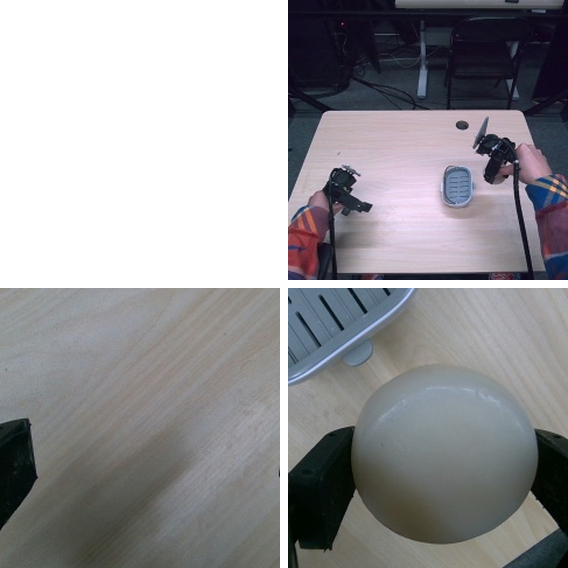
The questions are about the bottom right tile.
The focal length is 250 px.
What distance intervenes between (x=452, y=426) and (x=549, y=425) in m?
0.184

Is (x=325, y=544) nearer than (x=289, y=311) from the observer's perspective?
Yes

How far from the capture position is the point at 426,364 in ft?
0.641

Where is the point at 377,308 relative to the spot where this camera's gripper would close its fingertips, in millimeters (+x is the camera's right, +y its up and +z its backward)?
(-33, 77, -30)

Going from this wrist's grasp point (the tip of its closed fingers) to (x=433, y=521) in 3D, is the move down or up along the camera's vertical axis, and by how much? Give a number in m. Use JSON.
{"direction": "down", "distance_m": 0.021}

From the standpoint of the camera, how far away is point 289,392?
18.6 centimetres

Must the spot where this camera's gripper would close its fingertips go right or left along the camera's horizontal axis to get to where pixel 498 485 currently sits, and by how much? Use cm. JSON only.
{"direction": "right", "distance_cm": 1.7}

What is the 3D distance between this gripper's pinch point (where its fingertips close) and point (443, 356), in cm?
10.5

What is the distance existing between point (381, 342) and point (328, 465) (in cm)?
13.8

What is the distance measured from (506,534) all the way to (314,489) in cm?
23.7

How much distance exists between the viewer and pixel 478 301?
0.189 metres

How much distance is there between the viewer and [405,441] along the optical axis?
0.073 metres

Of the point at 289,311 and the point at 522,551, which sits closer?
the point at 289,311

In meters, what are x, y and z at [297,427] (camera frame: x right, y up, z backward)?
(-0.102, 0.000, -0.194)

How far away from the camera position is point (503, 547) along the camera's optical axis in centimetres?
25.9

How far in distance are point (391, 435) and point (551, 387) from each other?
187 millimetres

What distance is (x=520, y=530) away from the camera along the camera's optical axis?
0.840 feet

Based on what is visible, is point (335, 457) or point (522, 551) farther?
point (522, 551)

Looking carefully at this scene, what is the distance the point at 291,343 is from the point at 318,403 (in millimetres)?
54

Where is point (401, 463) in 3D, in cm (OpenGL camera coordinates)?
(-0.8, -1.1, -7.5)

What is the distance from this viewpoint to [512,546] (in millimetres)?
261

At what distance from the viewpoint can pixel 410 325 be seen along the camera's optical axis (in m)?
0.186

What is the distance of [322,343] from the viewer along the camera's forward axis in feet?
0.494

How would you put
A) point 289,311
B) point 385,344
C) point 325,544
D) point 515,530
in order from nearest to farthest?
point 325,544 < point 289,311 < point 385,344 < point 515,530

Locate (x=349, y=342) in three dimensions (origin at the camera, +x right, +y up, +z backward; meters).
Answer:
(-0.045, 0.049, -0.142)

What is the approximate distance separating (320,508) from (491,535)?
0.224 metres

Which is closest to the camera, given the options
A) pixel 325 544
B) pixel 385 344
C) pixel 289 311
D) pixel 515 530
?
pixel 325 544
